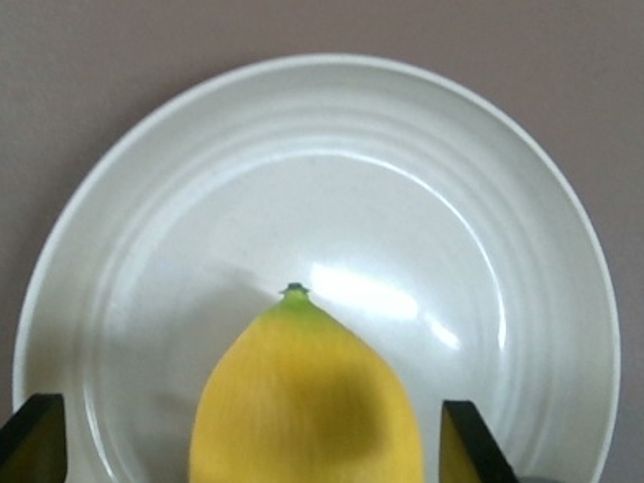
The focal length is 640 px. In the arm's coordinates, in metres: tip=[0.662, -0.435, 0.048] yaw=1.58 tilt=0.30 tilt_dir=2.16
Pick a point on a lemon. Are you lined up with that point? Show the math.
Lemon: at (308, 444)
Where the gripper would land: (254, 430)
Offset right in the image ≈ 0.011 m
Offset up in the image ≈ -0.002 m
Image right, in the arm's axes = (cos(yaw), sin(yaw)) = (cos(1.58), sin(1.58)) = (-0.009, 1.000)
Image up, in the arm's axes = (-sin(yaw), cos(yaw)) = (-1.000, -0.009)
Move = offset right × image right + offset up × image up = 0.011 × (-0.009, 1.000) + (-0.002) × (-1.000, -0.009) = (0.002, 0.011) m
Goal = tip + move = (0.662, -0.435) + (0.002, 0.011) = (0.664, -0.424) m
Length of the move = √(0.002² + 0.011²) = 0.011 m
Lined up (within 0.02 m)? 0.011 < 0.02, so yes
